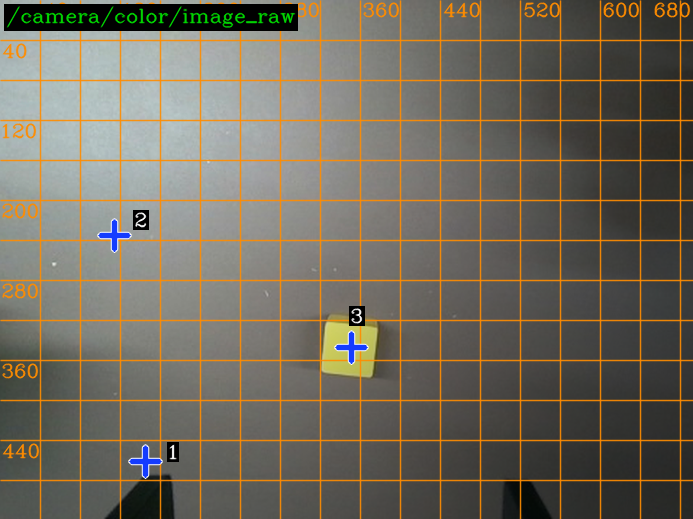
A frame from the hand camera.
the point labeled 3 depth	0.511 m
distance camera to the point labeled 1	0.600 m
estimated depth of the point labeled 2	0.585 m
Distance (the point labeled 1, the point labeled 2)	0.241 m
